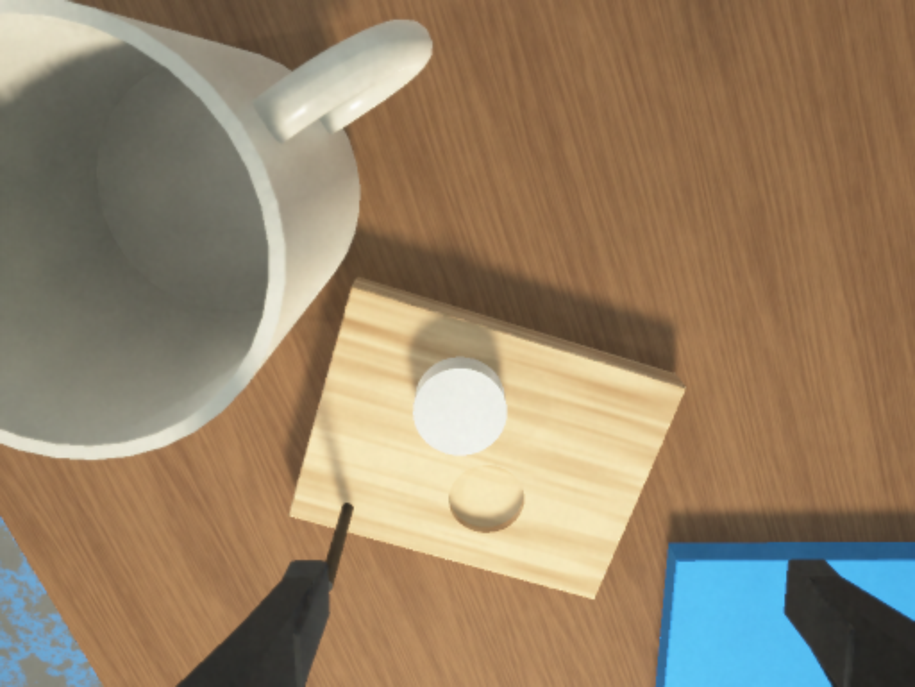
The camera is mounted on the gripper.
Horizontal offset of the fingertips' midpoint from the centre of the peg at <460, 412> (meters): 0.028
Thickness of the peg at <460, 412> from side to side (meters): 0.030
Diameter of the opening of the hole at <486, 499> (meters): 0.026
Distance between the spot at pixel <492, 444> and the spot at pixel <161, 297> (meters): 0.119
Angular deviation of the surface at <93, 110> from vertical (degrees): 0
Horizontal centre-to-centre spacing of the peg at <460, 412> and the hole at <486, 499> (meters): 0.038
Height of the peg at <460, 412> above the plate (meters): 0.011
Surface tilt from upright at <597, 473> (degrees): 90
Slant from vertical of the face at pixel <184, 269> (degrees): 90
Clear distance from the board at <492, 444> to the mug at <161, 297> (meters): 0.007
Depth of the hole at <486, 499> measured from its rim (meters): 0.004
